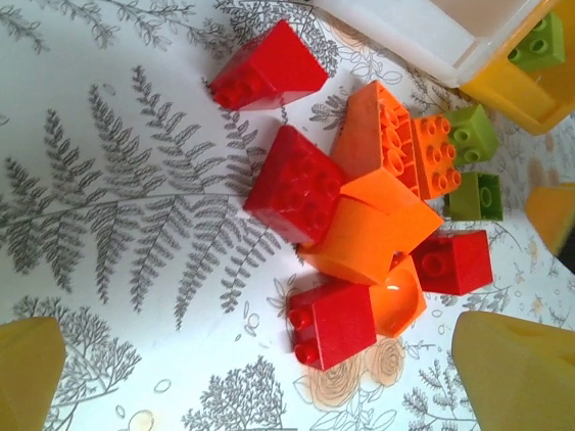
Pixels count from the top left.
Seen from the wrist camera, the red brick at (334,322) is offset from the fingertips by 35 millimeters right.
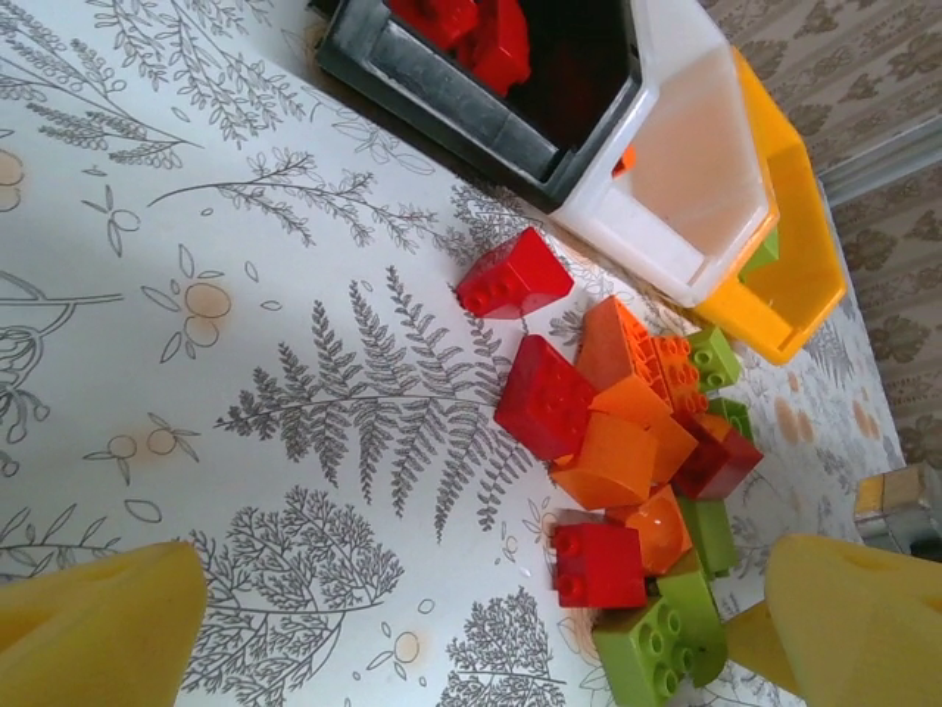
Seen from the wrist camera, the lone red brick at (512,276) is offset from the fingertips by 12 millimeters right.
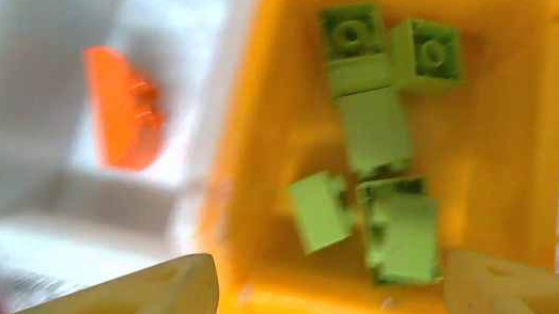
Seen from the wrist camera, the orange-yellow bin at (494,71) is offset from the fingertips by 85 millimeters right.
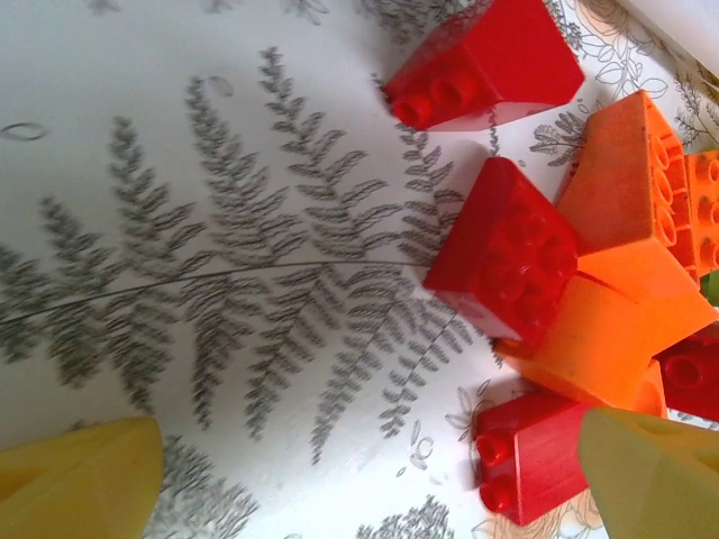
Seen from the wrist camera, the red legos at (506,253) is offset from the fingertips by 36 millimeters right.
